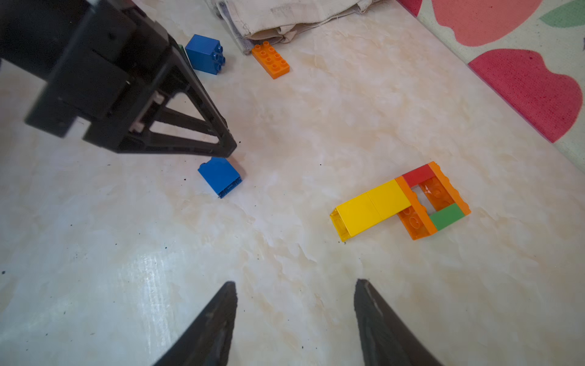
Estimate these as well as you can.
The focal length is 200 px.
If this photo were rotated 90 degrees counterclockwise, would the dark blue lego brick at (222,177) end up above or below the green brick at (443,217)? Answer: below
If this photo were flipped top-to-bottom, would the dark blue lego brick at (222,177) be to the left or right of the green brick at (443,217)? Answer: left
